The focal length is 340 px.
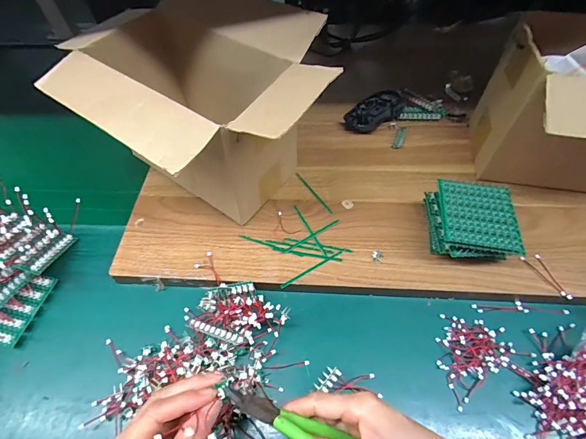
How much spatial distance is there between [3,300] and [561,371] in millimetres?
625

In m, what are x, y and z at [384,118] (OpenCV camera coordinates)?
(0.141, -0.157, 0.529)

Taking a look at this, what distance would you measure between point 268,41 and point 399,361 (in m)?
0.385

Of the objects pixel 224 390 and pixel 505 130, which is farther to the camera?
pixel 505 130

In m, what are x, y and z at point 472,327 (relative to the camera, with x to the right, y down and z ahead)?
(0.207, 0.125, 0.393)

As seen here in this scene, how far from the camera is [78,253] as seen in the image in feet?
1.518

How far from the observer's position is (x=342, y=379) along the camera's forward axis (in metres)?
0.363

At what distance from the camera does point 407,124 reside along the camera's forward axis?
54.5 centimetres

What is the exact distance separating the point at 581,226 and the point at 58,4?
40.51 inches

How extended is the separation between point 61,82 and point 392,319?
1.500ft

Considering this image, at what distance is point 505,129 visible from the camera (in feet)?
1.366

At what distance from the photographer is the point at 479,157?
48.2cm

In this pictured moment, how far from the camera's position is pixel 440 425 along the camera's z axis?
13.68 inches

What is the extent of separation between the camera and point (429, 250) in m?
0.419

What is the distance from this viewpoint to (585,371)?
35.3 centimetres

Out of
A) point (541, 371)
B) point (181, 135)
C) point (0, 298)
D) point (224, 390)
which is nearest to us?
point (224, 390)

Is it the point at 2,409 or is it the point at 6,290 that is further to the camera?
the point at 6,290

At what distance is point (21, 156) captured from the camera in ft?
6.669

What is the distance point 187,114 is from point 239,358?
266 millimetres

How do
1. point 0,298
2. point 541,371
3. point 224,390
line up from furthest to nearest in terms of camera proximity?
point 0,298, point 541,371, point 224,390

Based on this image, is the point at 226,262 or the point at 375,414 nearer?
the point at 375,414

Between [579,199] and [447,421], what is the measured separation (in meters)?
0.342

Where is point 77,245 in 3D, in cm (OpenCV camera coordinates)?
(-29.8, 3.5, 47.0)
